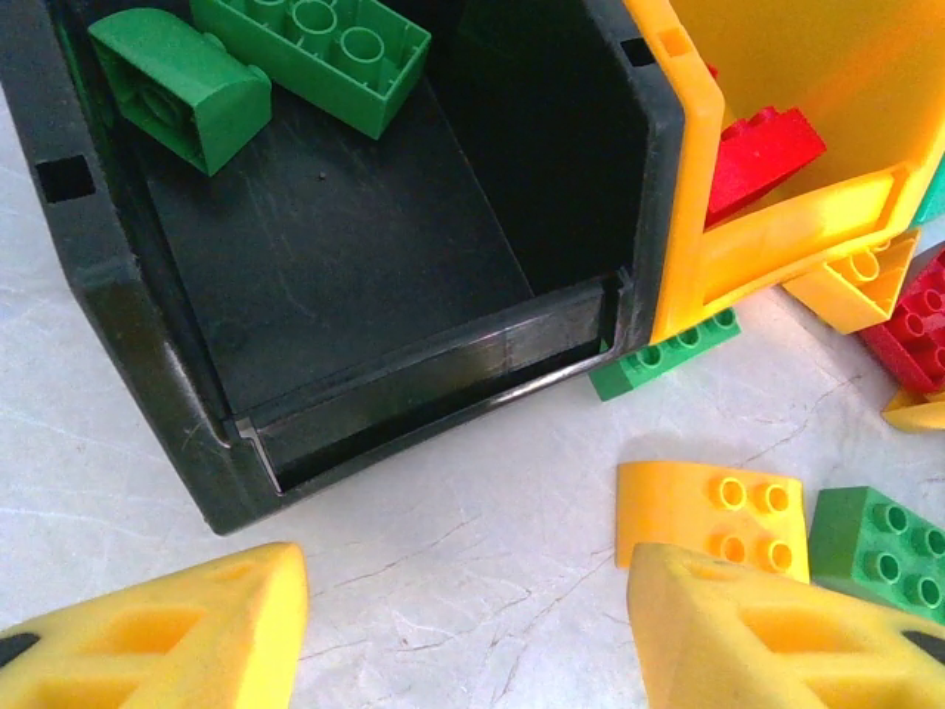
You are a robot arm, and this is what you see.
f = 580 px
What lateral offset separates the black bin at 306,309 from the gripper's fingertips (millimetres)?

46 millimetres left

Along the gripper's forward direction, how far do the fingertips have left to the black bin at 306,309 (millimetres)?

90 millimetres

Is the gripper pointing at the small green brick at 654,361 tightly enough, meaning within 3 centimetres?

nope

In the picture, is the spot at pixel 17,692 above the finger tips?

nope

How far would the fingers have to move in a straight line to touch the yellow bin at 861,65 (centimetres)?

21.3 centimetres

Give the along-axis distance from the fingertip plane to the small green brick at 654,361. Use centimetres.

8.7 centimetres

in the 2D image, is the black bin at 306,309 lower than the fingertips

nope

